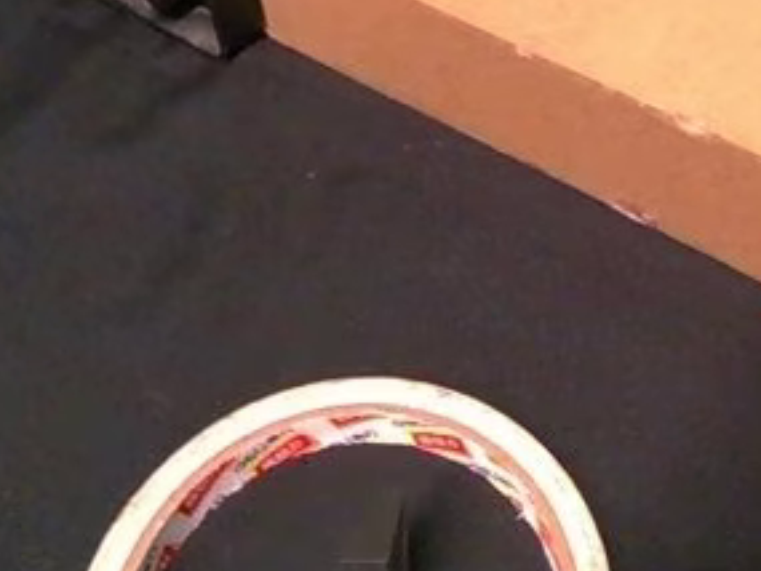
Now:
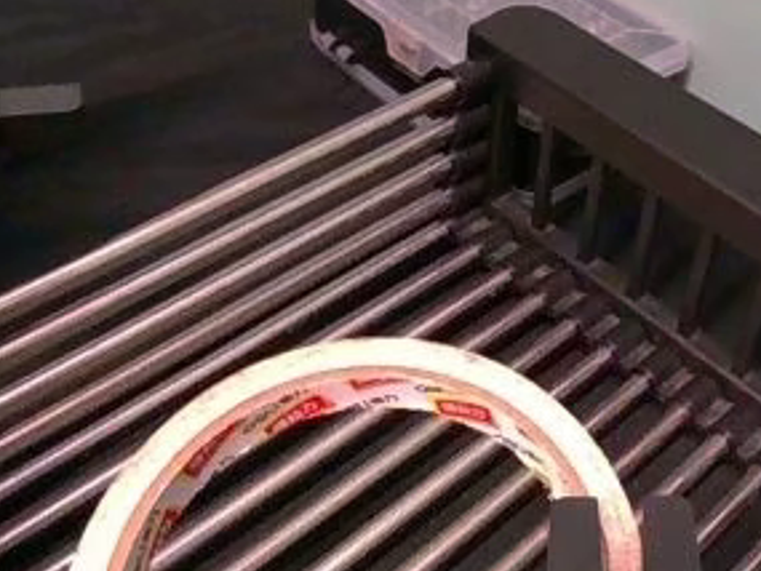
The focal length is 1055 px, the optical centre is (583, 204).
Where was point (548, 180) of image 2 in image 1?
out of view
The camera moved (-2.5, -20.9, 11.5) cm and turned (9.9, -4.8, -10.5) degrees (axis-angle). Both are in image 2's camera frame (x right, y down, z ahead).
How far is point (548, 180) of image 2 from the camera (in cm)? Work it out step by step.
Match in image 1: out of view, so can't triangulate
Depth by eye ≈ 36.4 cm
